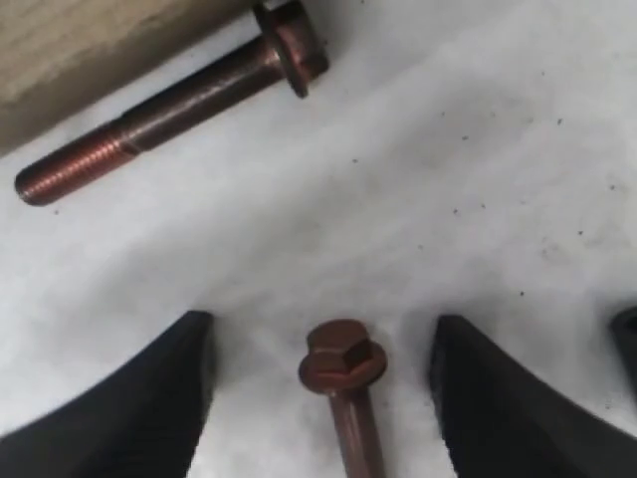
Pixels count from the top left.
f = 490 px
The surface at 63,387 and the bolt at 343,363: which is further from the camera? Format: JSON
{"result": "surface at 63,387"}

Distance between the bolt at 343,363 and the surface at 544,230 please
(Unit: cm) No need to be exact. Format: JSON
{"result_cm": 6}

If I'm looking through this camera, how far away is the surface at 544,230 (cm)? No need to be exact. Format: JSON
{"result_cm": 12}

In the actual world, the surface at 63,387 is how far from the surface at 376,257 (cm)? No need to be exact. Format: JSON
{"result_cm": 9}

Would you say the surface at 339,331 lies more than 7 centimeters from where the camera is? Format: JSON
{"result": true}

